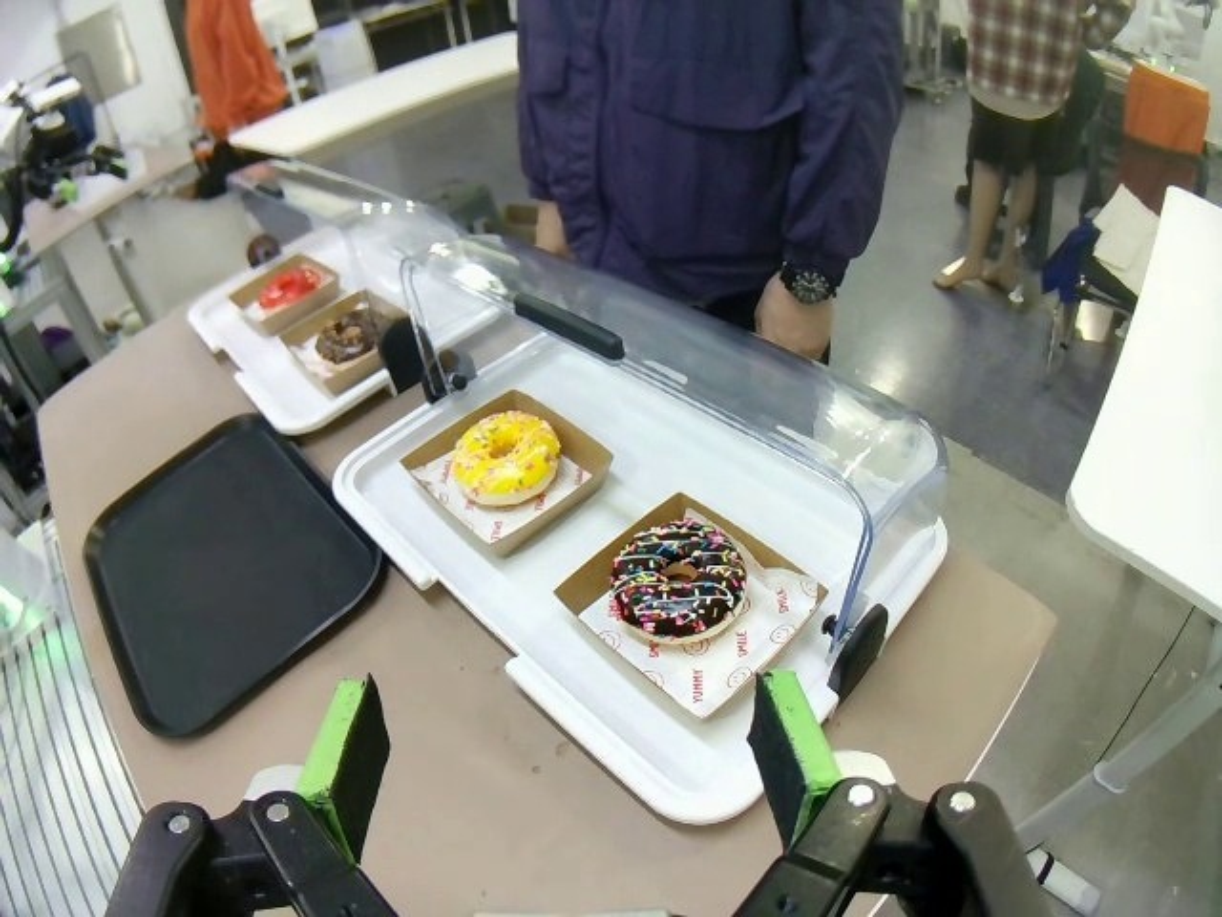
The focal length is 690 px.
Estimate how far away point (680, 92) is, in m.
0.617
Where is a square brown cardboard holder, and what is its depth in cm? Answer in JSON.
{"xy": [583, 449], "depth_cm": 58.2}
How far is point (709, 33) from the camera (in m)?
0.563
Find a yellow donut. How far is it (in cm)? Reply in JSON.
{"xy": [506, 459], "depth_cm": 56.4}
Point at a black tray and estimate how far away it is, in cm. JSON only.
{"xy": [226, 558], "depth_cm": 56.6}
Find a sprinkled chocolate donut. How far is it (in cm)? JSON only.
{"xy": [680, 574], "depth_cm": 46.1}
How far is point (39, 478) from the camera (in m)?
1.659
